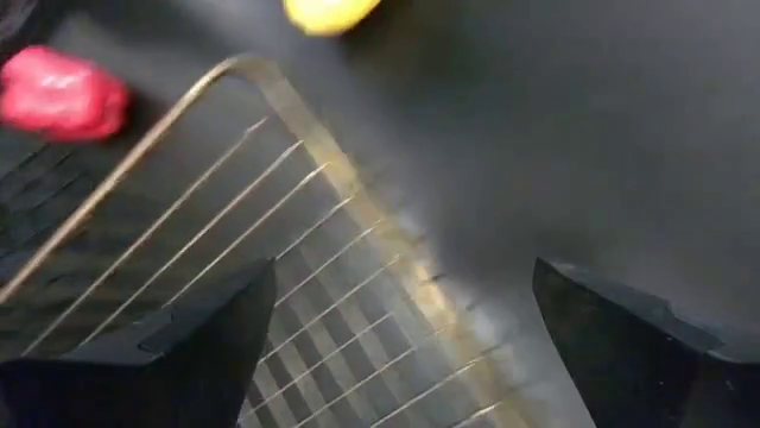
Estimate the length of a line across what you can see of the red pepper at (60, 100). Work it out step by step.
Real size ≈ 6.4 cm
Edge pixels: (48, 137), (74, 59)
Size in pixels = √((74 − 48)² + (137 − 59)²) = 82 px
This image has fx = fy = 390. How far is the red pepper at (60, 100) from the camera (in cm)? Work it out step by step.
Depth = focal length × real size / size in pixels = 390 × 6.4 / 82 = 30.4 cm
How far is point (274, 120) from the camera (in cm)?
28.6
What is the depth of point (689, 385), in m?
0.06
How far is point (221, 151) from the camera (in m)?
0.30
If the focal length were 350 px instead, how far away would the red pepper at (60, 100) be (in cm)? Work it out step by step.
Depth = focal length × real size / size in pixels = 350 × 6.4 / 82 = 27.3 cm
